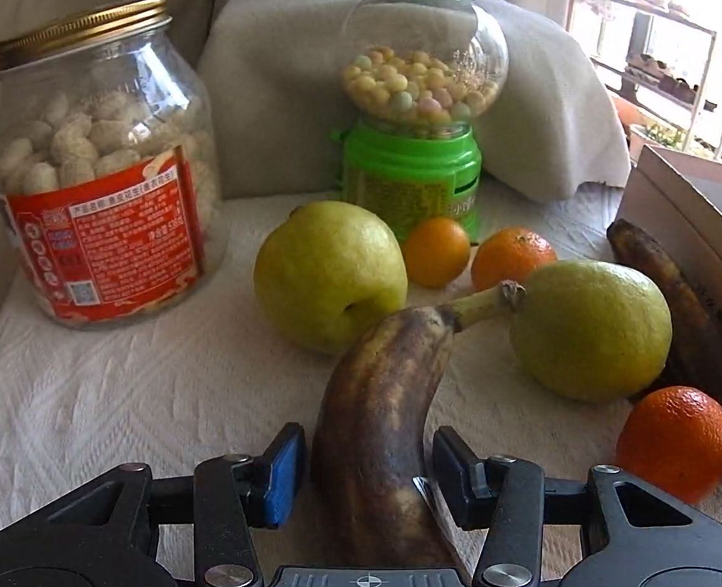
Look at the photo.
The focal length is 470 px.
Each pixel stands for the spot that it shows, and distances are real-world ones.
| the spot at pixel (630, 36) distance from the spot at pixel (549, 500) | 2783 millimeters. |
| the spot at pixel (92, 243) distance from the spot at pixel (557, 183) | 262 millimeters. |
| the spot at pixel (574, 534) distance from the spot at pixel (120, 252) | 208 millimeters. |
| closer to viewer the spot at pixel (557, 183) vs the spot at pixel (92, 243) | The spot at pixel (92, 243). |
